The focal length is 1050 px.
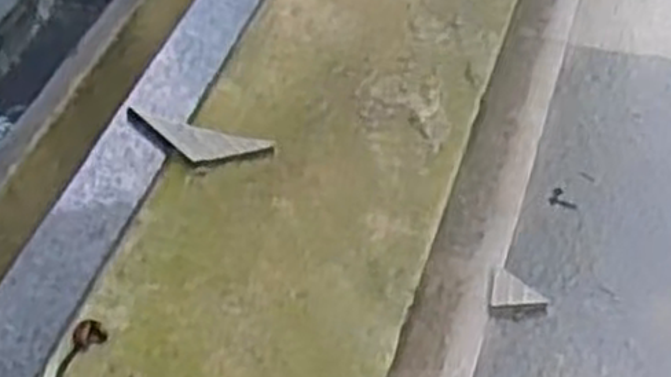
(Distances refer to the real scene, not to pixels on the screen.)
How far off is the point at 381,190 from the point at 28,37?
0.466m

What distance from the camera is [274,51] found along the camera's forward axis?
1449 millimetres

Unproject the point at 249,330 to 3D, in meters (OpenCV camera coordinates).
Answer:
(-0.093, 0.155, 1.155)

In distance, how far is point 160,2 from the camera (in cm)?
137.9

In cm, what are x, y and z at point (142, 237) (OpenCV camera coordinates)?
(-22.6, 5.7, 124.5)

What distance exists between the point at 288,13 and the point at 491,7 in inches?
11.46

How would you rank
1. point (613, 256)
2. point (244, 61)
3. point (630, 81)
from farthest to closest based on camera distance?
point (630, 81)
point (613, 256)
point (244, 61)

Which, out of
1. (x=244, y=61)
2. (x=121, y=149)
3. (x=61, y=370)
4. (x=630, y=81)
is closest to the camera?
(x=61, y=370)

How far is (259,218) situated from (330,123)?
174 millimetres

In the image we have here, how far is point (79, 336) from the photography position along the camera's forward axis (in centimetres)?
115.7

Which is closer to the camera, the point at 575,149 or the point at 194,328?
the point at 194,328

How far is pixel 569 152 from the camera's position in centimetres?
173.7

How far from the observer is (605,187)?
166.9 centimetres

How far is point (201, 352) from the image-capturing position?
1.140 meters

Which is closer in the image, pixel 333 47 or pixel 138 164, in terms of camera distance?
pixel 138 164

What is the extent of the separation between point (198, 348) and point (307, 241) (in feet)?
0.593

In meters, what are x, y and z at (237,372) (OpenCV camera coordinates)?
(-0.103, 0.194, 1.123)

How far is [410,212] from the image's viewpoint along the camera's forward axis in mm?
1248

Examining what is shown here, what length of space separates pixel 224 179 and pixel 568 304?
569mm

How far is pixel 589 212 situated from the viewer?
64.72 inches

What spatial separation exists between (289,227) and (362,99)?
22.7 cm

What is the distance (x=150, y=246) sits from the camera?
4.052 feet

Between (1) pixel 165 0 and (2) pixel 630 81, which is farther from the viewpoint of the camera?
(2) pixel 630 81
